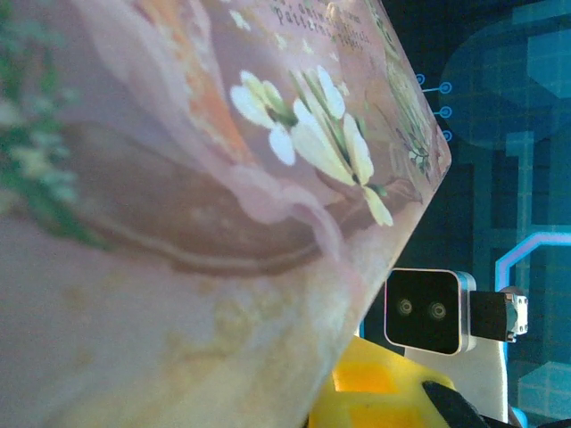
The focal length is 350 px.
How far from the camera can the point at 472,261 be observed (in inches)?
21.39

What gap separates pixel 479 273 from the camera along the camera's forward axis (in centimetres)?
54.1

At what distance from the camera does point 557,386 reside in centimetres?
50.7

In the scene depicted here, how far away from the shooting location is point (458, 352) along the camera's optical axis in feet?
0.544

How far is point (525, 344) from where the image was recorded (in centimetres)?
52.1

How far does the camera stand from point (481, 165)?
52.2 cm

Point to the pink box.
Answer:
[178,222]

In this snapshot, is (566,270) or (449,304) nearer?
(449,304)

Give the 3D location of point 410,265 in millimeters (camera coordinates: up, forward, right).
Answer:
(-88, 588, 213)

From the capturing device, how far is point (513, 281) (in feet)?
1.705

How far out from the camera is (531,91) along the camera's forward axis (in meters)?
0.483

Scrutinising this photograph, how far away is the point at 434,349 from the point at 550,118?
1.532ft

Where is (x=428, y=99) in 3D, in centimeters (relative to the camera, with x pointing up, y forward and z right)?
(18.1, 54.6, 22.6)

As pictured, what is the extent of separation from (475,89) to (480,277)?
0.288m

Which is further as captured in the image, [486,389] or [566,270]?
[566,270]

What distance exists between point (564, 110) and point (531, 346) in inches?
13.58

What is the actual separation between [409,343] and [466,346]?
0.028 m
